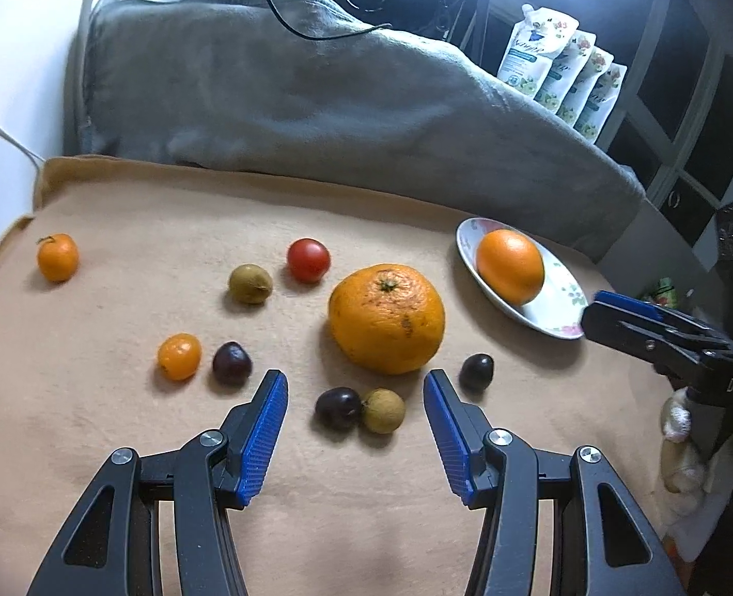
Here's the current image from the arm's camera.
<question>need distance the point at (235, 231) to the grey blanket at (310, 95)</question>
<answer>14.2 cm.</answer>
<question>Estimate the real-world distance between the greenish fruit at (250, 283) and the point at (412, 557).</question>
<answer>18.7 cm.</answer>
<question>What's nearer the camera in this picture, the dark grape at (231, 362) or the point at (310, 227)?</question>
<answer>The dark grape at (231, 362).</answer>
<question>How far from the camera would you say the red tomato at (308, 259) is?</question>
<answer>22.4 cm.</answer>
